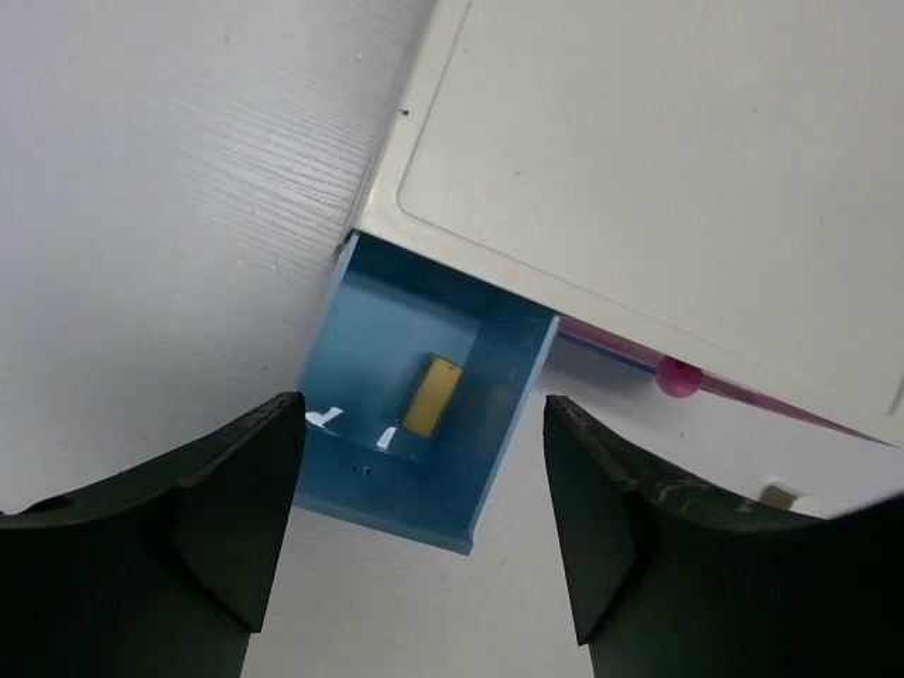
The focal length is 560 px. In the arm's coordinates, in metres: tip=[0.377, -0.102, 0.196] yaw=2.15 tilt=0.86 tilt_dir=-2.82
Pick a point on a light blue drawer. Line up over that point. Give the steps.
Light blue drawer: pixel (400, 310)
Where the gripper would land: (368, 369)
Gap right in the picture: about 0.015 m
Gap up in the picture: about 0.026 m
Picture right, in the arm's axes = (cos(yaw), sin(yaw)) = (cos(2.15), sin(2.15)) = (-0.547, 0.837)
Picture up, in the arm's axes = (-sin(yaw), cos(yaw)) = (-0.837, -0.547)
Move = gap right * picture right + gap up * picture up = 0.015 * (-0.547, 0.837) + 0.026 * (-0.837, -0.547) = (-0.030, -0.002) m
Target = tip + move = (0.377, -0.102) + (-0.030, -0.002) = (0.347, -0.104) m
Distance to move = sqrt((-0.030)^2 + (-0.002)^2) = 0.030 m
Lined up before moving (within 0.02 m)? 0.030 >= 0.02, so no
